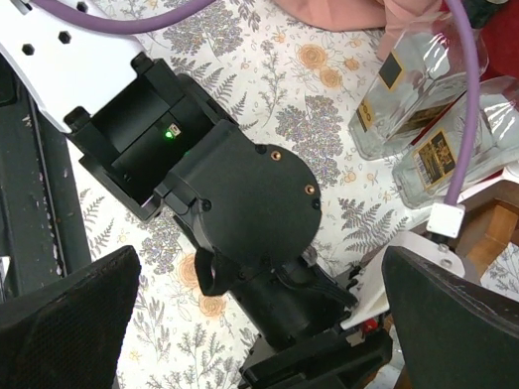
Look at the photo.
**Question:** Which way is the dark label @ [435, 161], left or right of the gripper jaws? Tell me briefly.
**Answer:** Relative to my fingers, the dark label @ [435, 161] is on my right.

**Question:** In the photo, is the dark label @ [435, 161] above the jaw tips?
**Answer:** Yes.

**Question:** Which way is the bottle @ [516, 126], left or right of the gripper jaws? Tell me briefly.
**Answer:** Relative to my fingers, the bottle @ [516, 126] is on my right.

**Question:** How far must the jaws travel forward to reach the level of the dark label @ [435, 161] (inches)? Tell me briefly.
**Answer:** To be level with the dark label @ [435, 161], the gripper must still advance 9.3in.

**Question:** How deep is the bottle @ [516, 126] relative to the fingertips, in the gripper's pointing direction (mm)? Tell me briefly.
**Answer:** The along-axis distance from the fingertips to the bottle @ [516, 126] works out to 196mm.

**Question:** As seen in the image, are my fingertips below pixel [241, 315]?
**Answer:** No.

